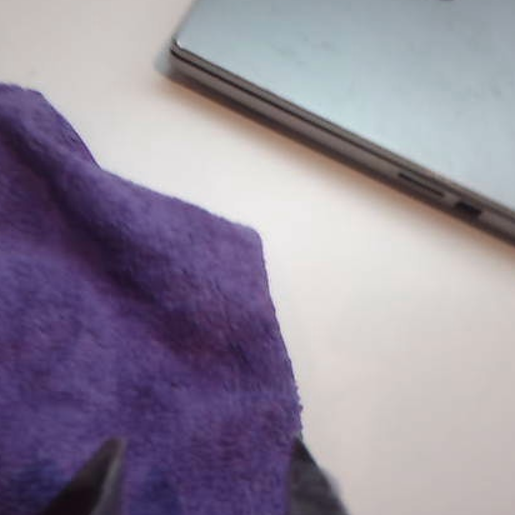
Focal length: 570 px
what is distance of the laptop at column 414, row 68 to the camera
(in millimeters) Number only.
=> 301
So how far away from us is the rag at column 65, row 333 in this picture in millimeters? Number only.
=> 165
To center the laptop on the gripper's axis, what sideways and vertical motion is required in millimeters?
=> right 88 / up 10
